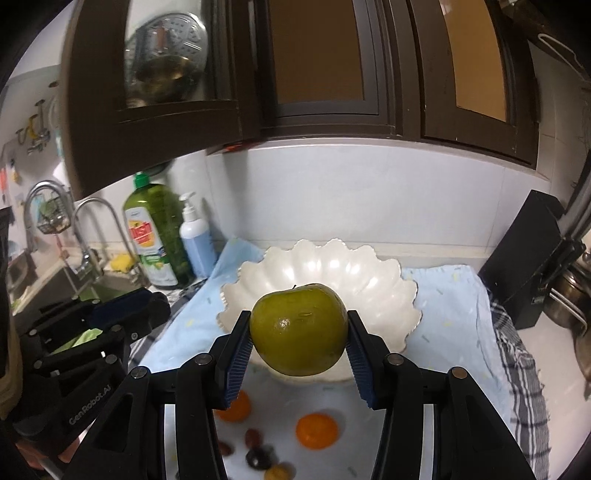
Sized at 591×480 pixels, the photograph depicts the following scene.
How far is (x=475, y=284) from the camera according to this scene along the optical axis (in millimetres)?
326

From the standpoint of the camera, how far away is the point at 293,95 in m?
0.427

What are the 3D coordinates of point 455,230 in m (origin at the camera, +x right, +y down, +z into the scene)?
(0.314, -0.048, 0.379)

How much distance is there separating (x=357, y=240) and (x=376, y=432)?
13.15 inches

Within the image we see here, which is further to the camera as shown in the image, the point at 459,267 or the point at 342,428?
the point at 459,267

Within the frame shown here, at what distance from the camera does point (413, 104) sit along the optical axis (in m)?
0.324

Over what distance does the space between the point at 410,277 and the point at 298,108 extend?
1.418 ft

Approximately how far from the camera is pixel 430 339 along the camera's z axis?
0.283 m

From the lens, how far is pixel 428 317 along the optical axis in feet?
1.040

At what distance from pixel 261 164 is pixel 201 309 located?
0.923ft

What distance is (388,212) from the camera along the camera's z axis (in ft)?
1.275

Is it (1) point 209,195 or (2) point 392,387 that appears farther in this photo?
(1) point 209,195

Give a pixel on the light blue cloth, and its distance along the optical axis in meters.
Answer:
(443, 307), 0.326 meters

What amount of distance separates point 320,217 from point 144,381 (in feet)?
1.276

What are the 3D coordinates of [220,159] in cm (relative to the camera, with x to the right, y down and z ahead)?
(-14.7, -17.6, 38.1)

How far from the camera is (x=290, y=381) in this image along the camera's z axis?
0.850 feet

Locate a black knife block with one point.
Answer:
(525, 266)

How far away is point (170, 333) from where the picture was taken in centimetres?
32.4

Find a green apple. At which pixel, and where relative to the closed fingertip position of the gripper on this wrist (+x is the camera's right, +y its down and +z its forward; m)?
(299, 329), offset (-0.001, -0.006, -0.040)

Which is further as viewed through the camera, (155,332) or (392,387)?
(155,332)
